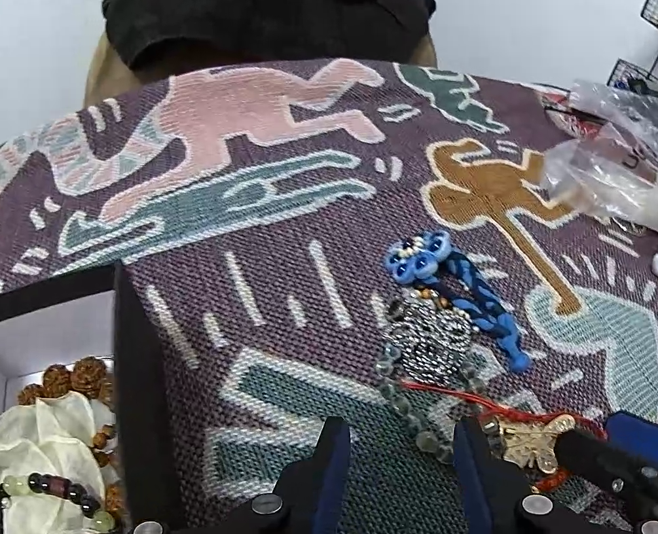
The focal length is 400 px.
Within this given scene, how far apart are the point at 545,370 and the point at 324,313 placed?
122mm

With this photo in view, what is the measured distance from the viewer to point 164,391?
16.3 centimetres

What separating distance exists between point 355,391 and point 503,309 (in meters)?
0.094

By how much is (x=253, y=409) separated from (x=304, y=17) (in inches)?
20.44

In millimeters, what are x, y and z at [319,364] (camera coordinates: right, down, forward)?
(-5, 45, 183)

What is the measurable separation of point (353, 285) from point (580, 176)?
201 millimetres

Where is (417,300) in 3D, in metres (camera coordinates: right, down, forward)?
(0.045, 0.017, 0.201)

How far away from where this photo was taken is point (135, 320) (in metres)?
0.144

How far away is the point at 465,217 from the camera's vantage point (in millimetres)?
266

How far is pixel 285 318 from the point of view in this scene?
200mm

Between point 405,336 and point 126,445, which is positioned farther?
point 405,336

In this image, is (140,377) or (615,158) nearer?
(140,377)

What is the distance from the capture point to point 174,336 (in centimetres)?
18.9

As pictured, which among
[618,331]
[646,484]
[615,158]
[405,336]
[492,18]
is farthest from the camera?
[492,18]

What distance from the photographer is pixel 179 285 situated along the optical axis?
21.1 centimetres

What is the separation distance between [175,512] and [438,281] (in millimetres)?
165

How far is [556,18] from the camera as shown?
0.737 meters

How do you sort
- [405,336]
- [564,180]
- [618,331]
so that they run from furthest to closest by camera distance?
[564,180] > [618,331] > [405,336]

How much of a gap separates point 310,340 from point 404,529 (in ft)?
0.319

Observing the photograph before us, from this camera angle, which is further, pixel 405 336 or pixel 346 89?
pixel 346 89

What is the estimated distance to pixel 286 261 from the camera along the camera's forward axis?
22.7 cm

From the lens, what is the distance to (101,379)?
0.499 ft

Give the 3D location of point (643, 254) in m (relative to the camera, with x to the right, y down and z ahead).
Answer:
(0.261, -0.020, 0.265)
